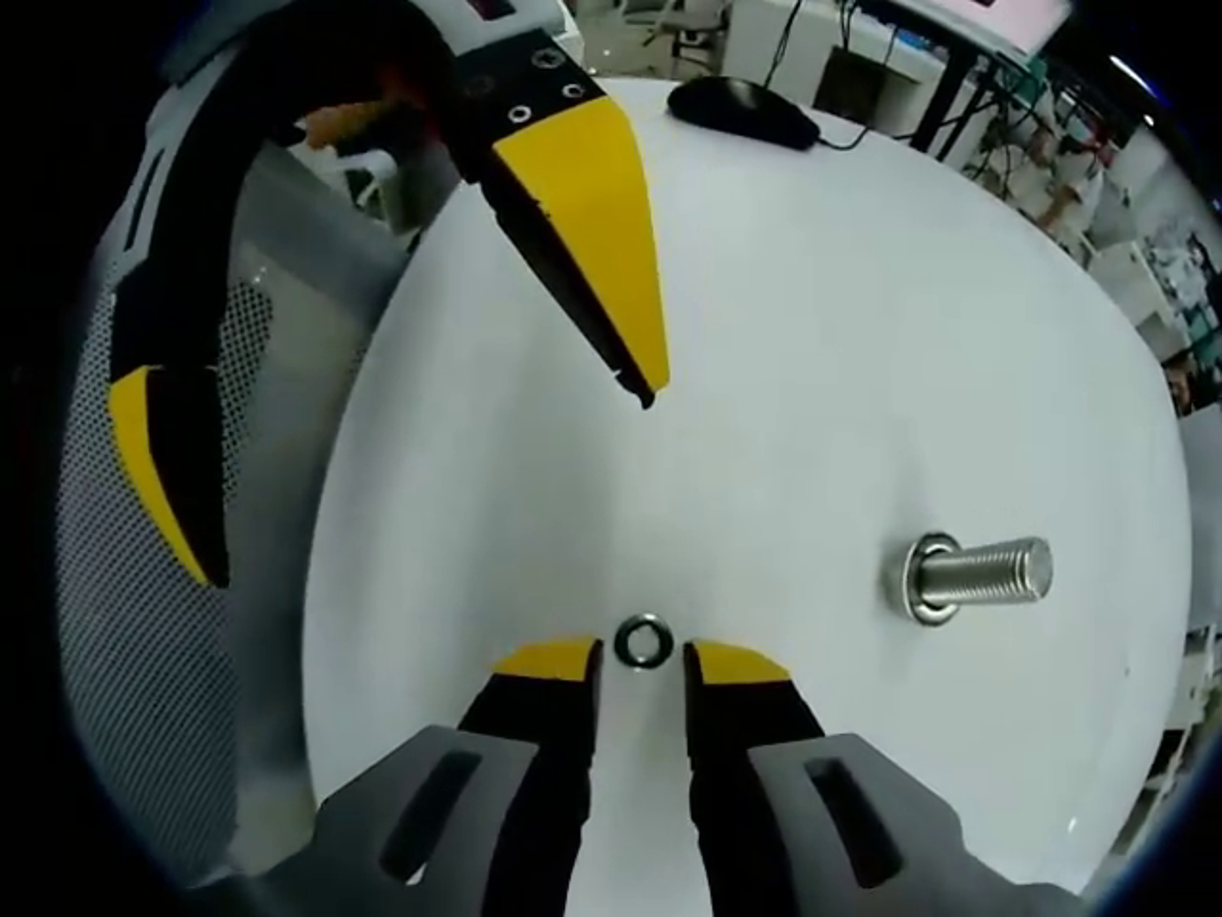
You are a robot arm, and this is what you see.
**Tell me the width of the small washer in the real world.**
around 1.9 cm

